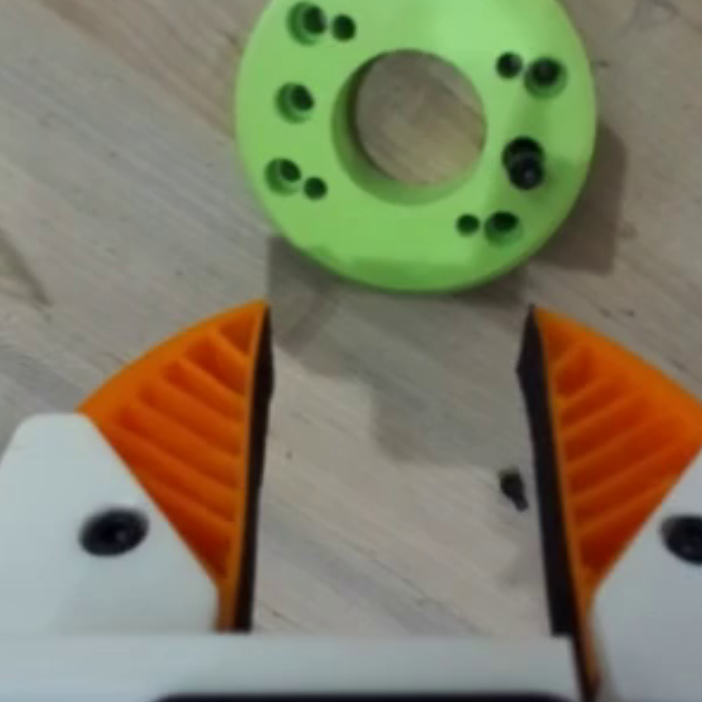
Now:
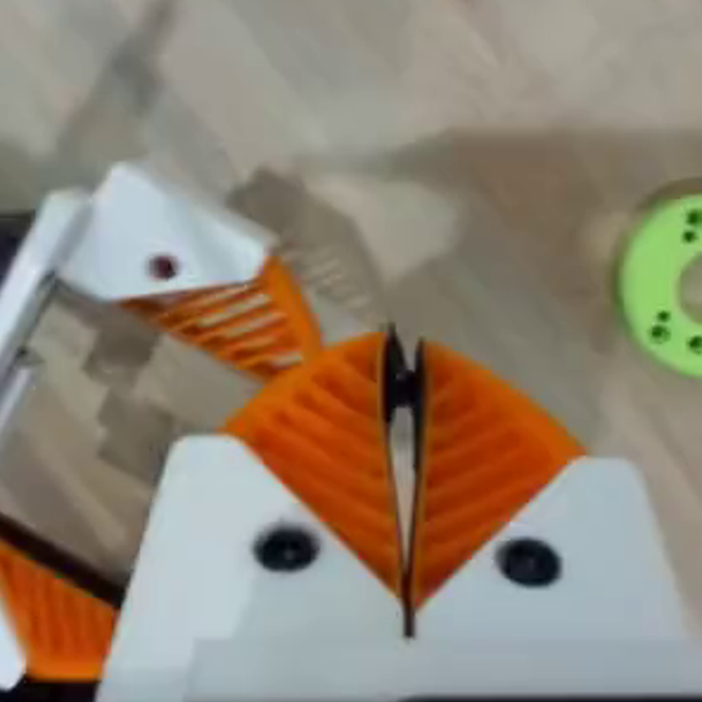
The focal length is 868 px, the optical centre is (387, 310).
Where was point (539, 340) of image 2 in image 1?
[272, 243]
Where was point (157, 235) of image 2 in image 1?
out of view
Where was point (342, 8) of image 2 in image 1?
out of view
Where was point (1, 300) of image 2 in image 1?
out of view
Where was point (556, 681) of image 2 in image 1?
on the gripper
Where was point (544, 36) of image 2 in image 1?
out of view
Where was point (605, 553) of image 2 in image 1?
on the gripper
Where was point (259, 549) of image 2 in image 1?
on the gripper
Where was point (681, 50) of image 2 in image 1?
out of view
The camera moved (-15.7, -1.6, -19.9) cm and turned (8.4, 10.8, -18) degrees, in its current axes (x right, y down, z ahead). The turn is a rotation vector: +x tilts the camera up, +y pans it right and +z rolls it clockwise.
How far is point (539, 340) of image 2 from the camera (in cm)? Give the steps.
Same point in image 1: (272, 243)
Lens distortion: small
With the camera's turn undone = (272, 243) rotated by (-8.4, -10.8, 18) degrees = (110, 309)
Shift in x = 110 - 539 = -429 px
Pixels from centre = 110 - 387 = -277 px
Depth = (focal length * move right - pixels from centre * move ahead) / shift = (868 * (-15.7) - (-277) * (-19.9)) / (-429) = (-13627.6 - 5512.3) / (-429) = -19139.9 / (-429) = 44.6 cm
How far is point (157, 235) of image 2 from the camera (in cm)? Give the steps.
Same point in image 1: out of view, so can't triangulate
Depth ≈ 26.3 cm
